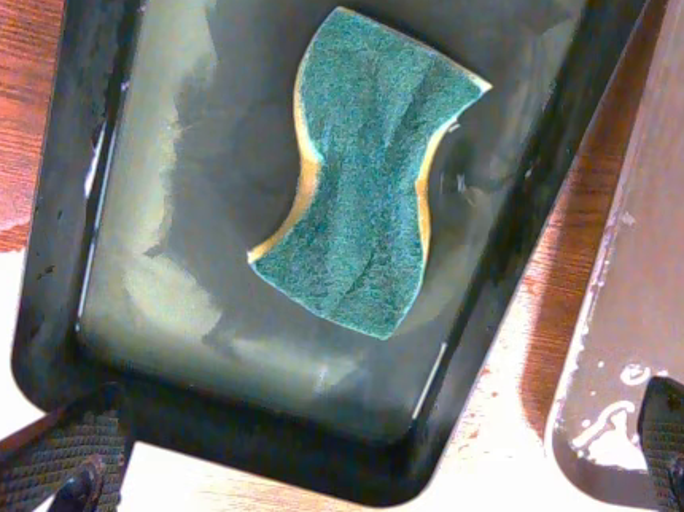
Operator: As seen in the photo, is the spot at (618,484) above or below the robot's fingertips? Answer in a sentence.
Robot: In the photo, the spot at (618,484) is below the robot's fingertips.
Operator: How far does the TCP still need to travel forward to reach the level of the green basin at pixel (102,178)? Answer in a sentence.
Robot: Only counting the approach direction, the green basin at pixel (102,178) is forward of the fingertip plane by 14.5cm.
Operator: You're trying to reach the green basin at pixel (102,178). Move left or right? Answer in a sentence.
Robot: In the photo, the green basin at pixel (102,178) is found to the left of the gripper.
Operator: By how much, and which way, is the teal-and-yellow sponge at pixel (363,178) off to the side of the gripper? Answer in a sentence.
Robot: To line the gripper up with the teal-and-yellow sponge at pixel (363,178), it needs to move 1.0cm left.
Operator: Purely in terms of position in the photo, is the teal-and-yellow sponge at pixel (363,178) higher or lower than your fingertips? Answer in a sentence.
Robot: The teal-and-yellow sponge at pixel (363,178) is higher in the photo.
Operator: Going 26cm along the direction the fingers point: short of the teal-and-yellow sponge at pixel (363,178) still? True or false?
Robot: false
